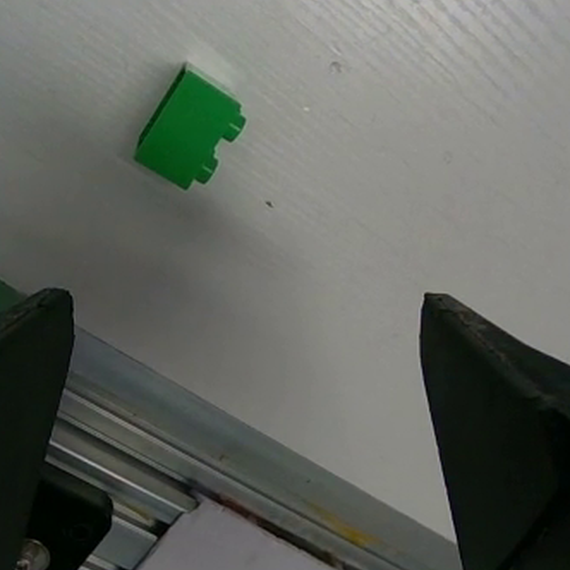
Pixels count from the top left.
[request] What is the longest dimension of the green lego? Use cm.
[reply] My estimate is 3.2 centimeters.
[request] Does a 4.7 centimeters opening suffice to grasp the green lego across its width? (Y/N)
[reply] Y
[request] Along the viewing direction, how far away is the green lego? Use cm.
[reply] Depth: 20.3 centimeters.
